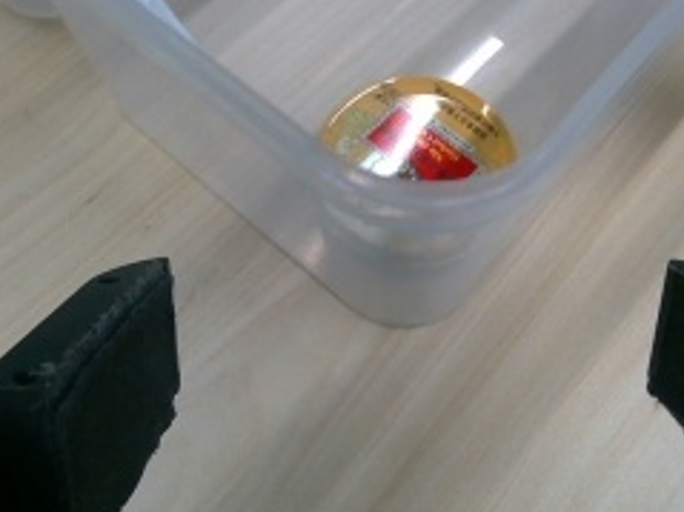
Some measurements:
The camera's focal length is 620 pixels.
How much distance separates the camera from point (576, 341)?
(A) 21.3 cm (B) 12.0 cm
-> A
Between point (605, 153) and point (293, 450), how far is it?
(A) 16.4 cm (B) 24.5 cm
-> A
Given point (47, 344) and point (582, 247), return the one farther from the camera.
(A) point (47, 344) (B) point (582, 247)
-> B
Need depth of point (293, 450) from the camera.
(A) 20.1 cm (B) 91.6 cm (C) 43.0 cm
-> A
